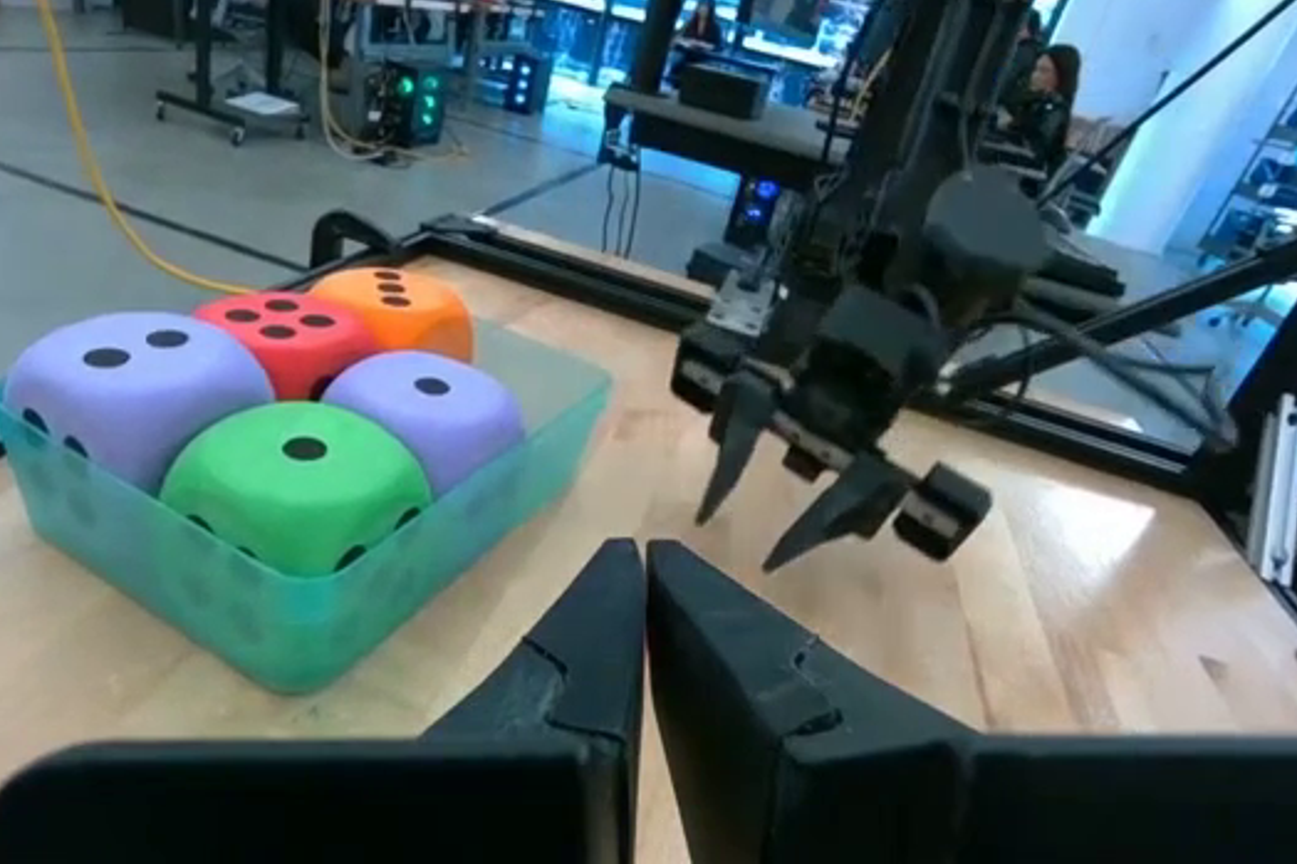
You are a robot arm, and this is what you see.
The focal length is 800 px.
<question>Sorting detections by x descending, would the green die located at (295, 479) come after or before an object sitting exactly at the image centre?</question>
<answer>after</answer>
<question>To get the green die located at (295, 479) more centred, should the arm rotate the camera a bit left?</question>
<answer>yes</answer>
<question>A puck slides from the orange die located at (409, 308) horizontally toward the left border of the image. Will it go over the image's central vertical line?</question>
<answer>no</answer>
